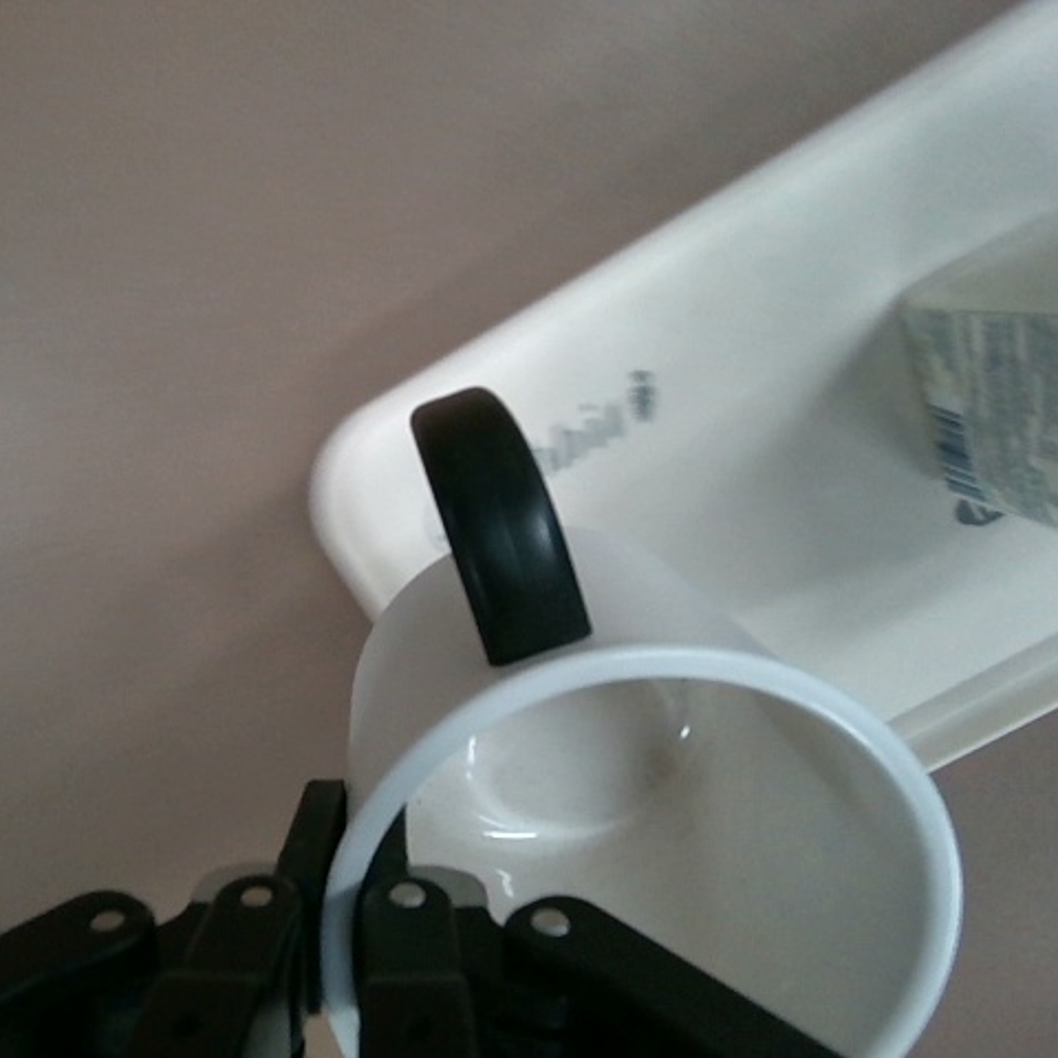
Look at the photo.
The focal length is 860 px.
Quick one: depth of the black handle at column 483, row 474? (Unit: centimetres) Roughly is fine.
about 11 cm
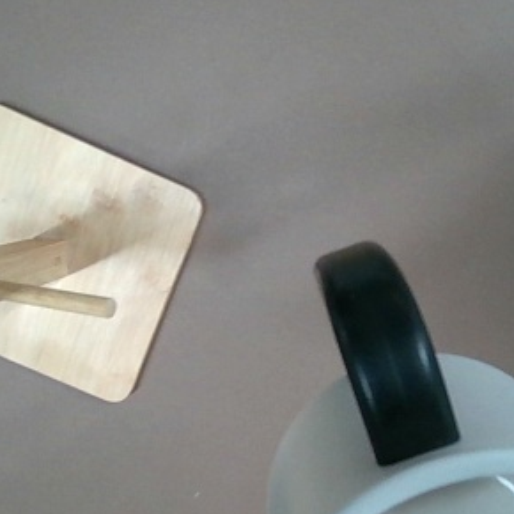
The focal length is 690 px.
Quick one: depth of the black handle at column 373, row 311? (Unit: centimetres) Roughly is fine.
about 11 cm
